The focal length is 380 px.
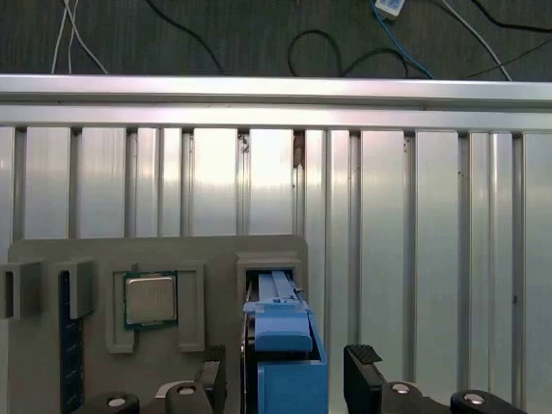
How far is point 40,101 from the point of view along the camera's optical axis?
27.3 centimetres

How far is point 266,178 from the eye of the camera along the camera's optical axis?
275mm

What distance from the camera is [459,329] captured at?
0.28 metres

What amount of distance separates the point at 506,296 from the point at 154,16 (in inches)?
46.13

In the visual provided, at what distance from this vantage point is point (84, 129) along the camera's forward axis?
26.9 cm

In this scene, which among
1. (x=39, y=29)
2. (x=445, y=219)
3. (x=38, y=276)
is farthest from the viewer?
(x=39, y=29)

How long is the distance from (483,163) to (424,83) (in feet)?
0.24

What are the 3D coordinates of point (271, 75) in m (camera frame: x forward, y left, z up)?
(1.132, 0.013, 0.386)

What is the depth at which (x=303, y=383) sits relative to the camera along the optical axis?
11.2 cm

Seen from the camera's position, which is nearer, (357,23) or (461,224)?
(461,224)

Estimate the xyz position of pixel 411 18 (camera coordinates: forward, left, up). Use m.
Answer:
(1.157, -0.404, 0.562)

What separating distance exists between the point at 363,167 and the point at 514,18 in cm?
124.1

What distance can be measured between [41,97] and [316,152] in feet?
0.66

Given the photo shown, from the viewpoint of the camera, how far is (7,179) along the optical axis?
0.27 meters

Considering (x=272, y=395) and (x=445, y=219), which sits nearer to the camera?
(x=272, y=395)

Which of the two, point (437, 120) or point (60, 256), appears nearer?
point (60, 256)

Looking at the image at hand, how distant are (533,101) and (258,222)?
0.716 ft

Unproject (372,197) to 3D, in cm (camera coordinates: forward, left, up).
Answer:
(27.9, -7.0, 0.7)

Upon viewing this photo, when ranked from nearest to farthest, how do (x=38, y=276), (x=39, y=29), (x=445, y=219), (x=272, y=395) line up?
(x=272, y=395) < (x=38, y=276) < (x=445, y=219) < (x=39, y=29)

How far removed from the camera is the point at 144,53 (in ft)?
3.66

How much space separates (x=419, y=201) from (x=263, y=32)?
1004mm

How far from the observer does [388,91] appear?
280 mm

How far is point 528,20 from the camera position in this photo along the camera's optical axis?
3.885 feet
